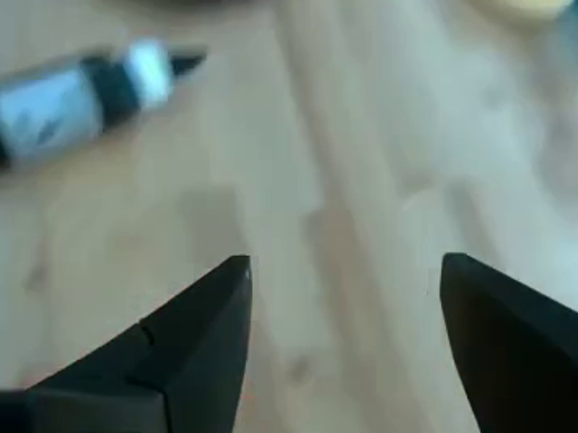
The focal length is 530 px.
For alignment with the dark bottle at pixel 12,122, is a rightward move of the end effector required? No
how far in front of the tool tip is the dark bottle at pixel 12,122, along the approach 114 millimeters
